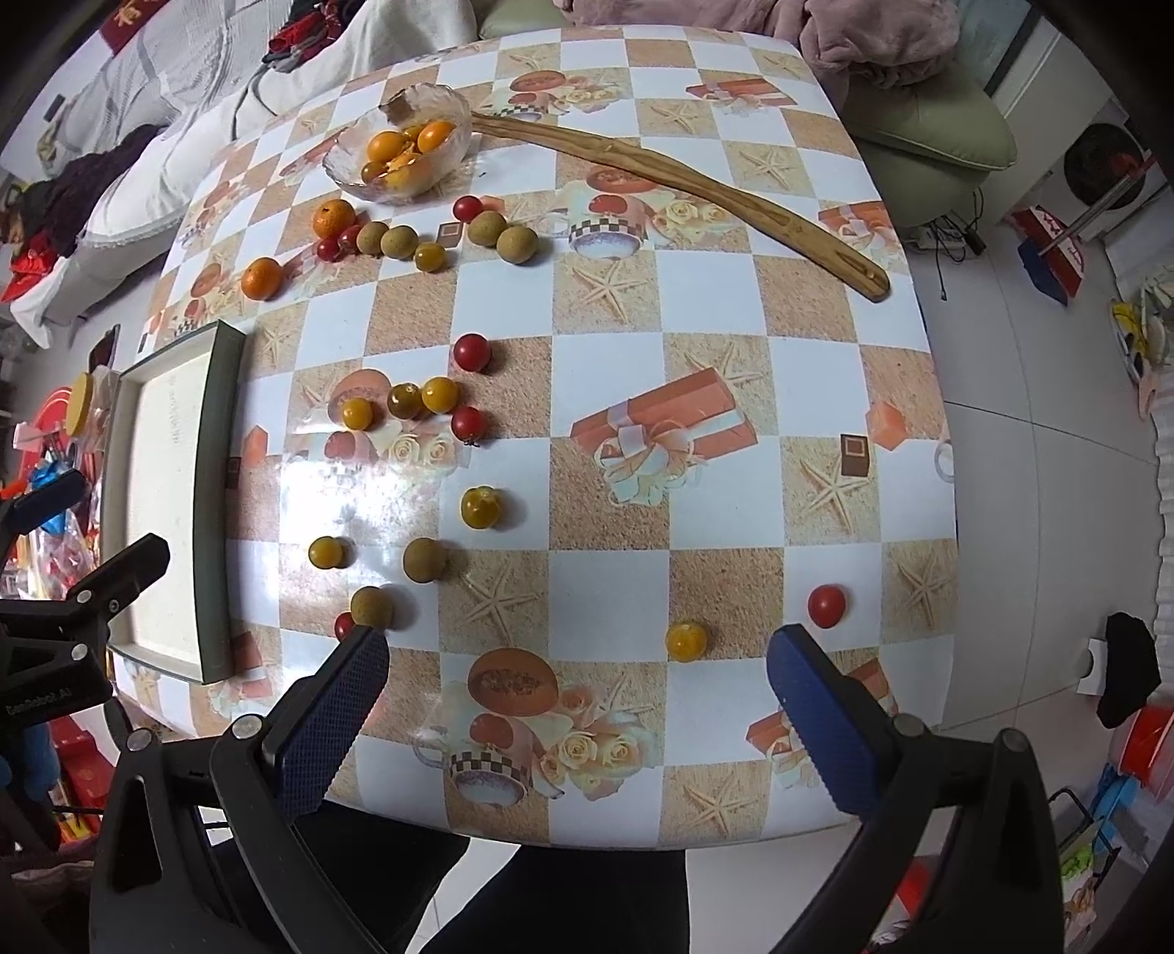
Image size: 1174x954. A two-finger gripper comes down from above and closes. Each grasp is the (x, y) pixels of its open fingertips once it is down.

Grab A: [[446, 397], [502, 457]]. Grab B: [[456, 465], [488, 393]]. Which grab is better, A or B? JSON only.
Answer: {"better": "B", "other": "blocked"}

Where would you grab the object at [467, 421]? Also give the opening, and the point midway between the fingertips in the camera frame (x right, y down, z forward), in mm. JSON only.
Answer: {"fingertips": [[453, 456], [494, 400]], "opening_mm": 41, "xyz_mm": [-60, -42, 256]}

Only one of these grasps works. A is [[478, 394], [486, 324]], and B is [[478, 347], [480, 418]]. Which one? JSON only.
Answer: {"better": "A", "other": "finger_hits_object"}

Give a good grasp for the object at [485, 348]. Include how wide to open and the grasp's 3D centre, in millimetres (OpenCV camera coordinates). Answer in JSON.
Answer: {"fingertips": [[475, 393], [477, 325]], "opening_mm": 46, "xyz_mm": [-60, -86, 260]}

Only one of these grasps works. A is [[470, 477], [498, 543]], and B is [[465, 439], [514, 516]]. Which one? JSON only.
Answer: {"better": "A", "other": "slips"}

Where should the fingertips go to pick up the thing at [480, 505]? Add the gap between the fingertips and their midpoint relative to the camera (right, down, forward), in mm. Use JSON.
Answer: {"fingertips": [[478, 548], [496, 470]], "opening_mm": 45, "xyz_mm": [-50, 5, 250]}

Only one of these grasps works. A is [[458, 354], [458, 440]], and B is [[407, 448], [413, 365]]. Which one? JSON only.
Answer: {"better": "B", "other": "blocked"}

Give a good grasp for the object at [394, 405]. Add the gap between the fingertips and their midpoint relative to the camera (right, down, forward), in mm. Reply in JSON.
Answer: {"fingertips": [[426, 370], [428, 434]], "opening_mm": 42, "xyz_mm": [-91, -61, 261]}

